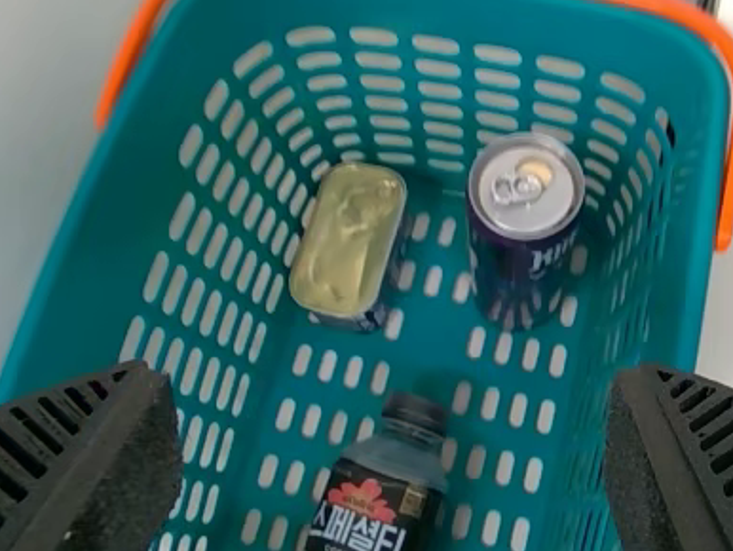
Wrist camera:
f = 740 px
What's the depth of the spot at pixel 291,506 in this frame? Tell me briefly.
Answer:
0.465 m, roughly.
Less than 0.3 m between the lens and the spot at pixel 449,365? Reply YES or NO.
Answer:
NO
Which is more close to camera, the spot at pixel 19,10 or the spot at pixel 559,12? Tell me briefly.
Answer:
Looks like the spot at pixel 559,12.
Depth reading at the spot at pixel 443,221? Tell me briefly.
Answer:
0.513 m, roughly.
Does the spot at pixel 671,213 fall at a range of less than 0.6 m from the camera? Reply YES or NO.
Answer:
YES
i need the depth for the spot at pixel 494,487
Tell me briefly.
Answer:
About 0.446 m from the camera.
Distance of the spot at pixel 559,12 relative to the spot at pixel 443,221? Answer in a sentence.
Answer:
My estimate is 0.188 m.
